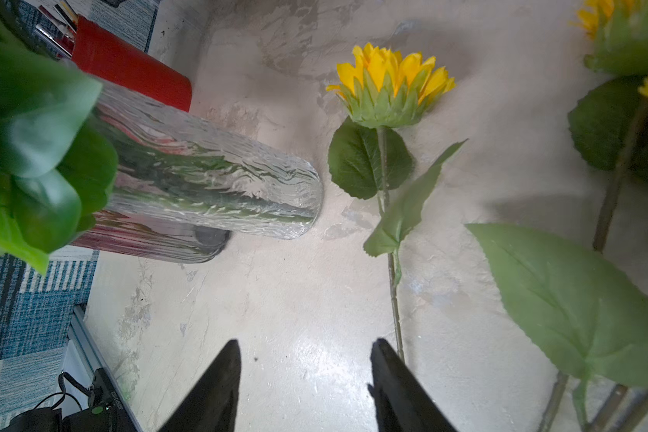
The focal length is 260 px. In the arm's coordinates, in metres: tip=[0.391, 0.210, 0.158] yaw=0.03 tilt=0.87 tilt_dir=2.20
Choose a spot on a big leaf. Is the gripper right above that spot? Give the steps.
Big leaf: at (597, 326)
Spot straight below the gripper: (406, 312)
Offset right in the picture ~ 0.100 m
Offset up in the picture ~ 0.005 m (measured parallel to the ground, though from here the point appears below the landing spot)
Picture right, in the arm's axes = (cos(yaw), sin(yaw)) = (cos(0.03), sin(0.03)) = (1.000, 0.030)
Picture up, in the arm's axes = (-sin(yaw), cos(yaw)) = (-0.030, 1.000)
Move = offset right * picture right + offset up * picture up = 0.100 * (1.000, 0.030) + 0.005 * (-0.030, 1.000) = (0.100, 0.008) m
New position = tip + move = (0.391, 0.210) + (0.100, 0.008) = (0.491, 0.218) m
Length of the move = sqrt(0.100**2 + 0.008**2) = 0.100 m
Lined up (within 0.02 m)? 0.100 >= 0.02, so no
